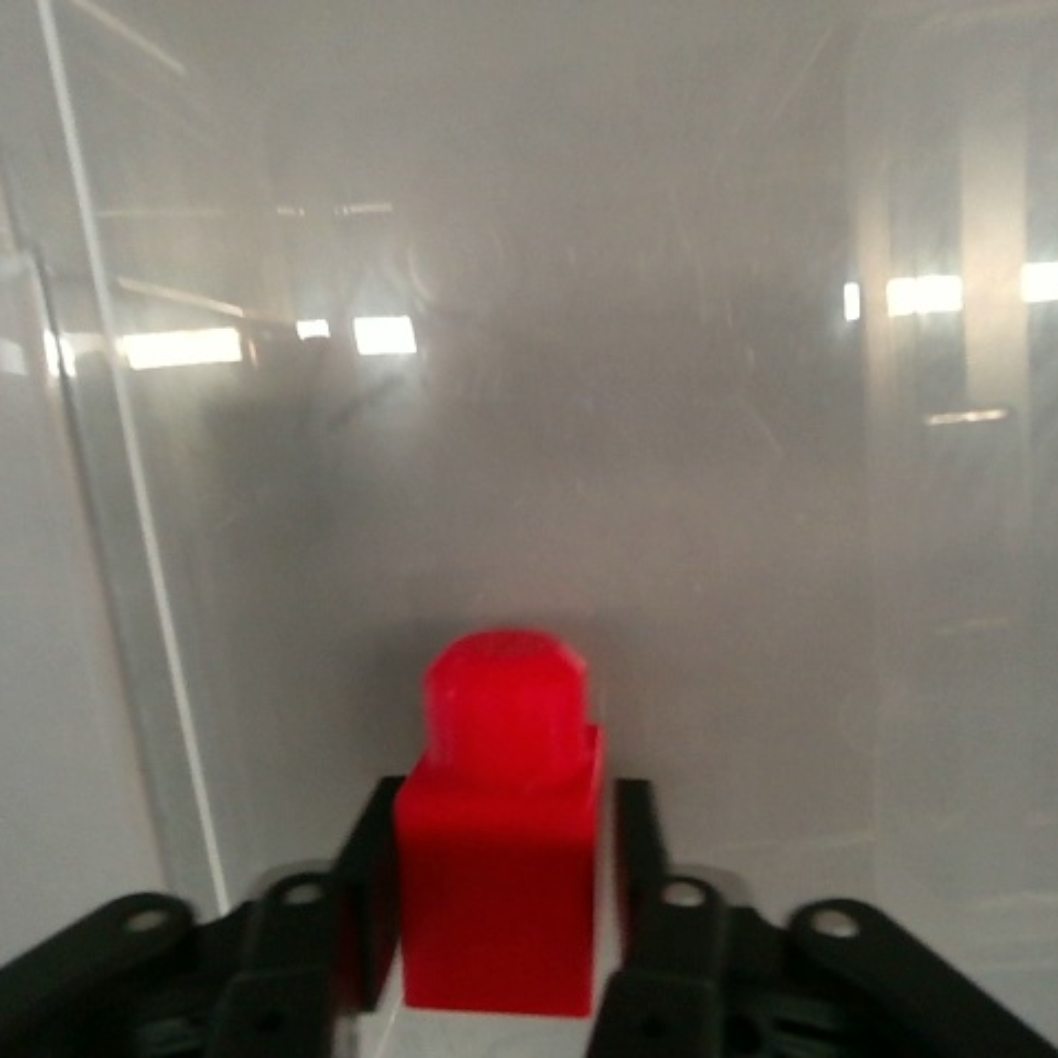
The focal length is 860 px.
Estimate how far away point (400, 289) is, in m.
0.151
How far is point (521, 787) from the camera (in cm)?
13.7
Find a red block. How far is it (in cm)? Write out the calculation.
Location: (499, 849)
Opposite edges: (488, 1012), (508, 629)
Size in pixels = √((508 - 488)² + (1012 - 629)²) = 384 px
True size ≈ 6.2 cm
Depth = focal length · true size / size in pixels = 860 · 6.2 / 384 = 13.9 cm
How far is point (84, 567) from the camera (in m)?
0.167
